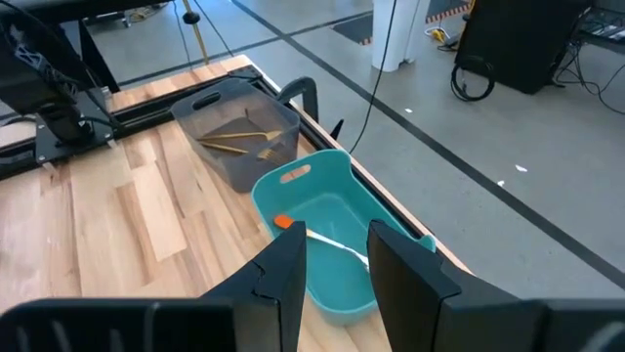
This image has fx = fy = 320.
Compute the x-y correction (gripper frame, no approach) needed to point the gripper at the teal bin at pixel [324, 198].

11 mm to the right; 140 mm down

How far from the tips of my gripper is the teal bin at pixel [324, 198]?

362 mm

